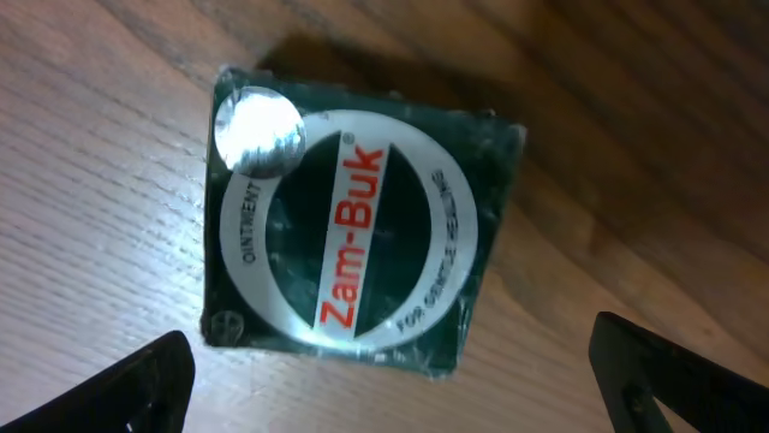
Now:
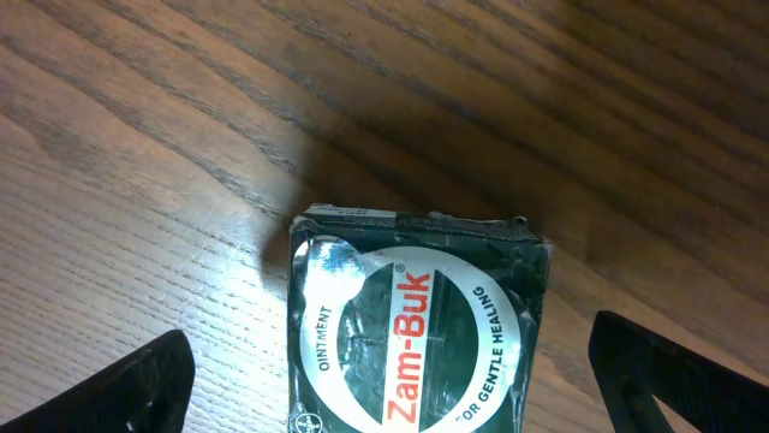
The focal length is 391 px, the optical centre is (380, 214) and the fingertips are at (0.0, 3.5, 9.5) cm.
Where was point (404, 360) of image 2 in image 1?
[344, 255]
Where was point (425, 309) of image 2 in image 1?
[374, 195]
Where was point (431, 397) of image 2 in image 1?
[372, 300]
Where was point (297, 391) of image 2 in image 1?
[213, 284]
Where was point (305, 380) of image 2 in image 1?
[225, 273]
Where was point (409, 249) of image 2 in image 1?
[361, 115]
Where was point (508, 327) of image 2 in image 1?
[466, 222]
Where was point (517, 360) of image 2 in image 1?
[470, 261]
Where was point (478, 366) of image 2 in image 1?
[428, 265]
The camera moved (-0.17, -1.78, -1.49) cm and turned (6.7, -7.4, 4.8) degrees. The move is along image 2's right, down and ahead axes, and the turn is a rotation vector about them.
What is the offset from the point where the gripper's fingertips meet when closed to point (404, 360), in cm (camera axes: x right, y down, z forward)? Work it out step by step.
Match in image 1: (344, 255)
Lens distortion: small
With the camera's turn undone = (344, 255) rotated by (-6.7, 7.4, -4.8) degrees = (400, 303)
Disparity in y = 303 - 360 = -57 px
Pixels from centre = 303 - 214 = 89 px
Depth = (focal length * move down - pixels from centre * move ahead) / disparity = (391 * (-1.78) - 89 * (-1.49)) / (-57) = (-695.98 - (-132.61)) / (-57) = -563.37 / (-57) = 9.9 cm
Right of the camera = (x - centre x) * depth / focal length = (404 - 380) * 9.9 / 391 = 0.6 cm
Down from the camera = (y - centre y) * depth / focal length = (360 - 214) * 9.9 / 391 = 3.7 cm
Offset = (right, down, depth) - fingertips = (0.6, 3.7, 9.9) - (0.0, 3.5, 9.5) = (0.6, 0.2, 0.4) cm
Would the fingertips close on that exact spot? yes
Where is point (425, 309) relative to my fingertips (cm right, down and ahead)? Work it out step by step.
Match in image 1: (374, 195)
Lens distortion: small
With the camera's turn undone = (374, 195) rotated by (-6.7, 7.4, -4.8) degrees = (425, 239)
Disparity in y = 239 - 309 = -70 px
Pixels from centre = 239 - 214 = 25 px
Depth = (focal length * move down - pixels from centre * move ahead) / disparity = (391 * (-1.78) - 25 * (-1.49)) / (-70) = (-695.98 - (-37.25)) / (-70) = -658.73 / (-70) = 9.4 cm
Right of the camera = (x - centre x) * depth / focal length = (425 - 380) * 9.4 / 391 = 1.1 cm
Down from the camera = (y - centre y) * depth / focal length = (309 - 214) * 9.4 / 391 = 2.3 cm
Offset = (right, down, depth) - fingertips = (1.1, 2.3, 9.4) - (0.0, 3.5, 9.5) = (1.1, -1.2, -0.1) cm
Would the fingertips close on that exact spot? maybe
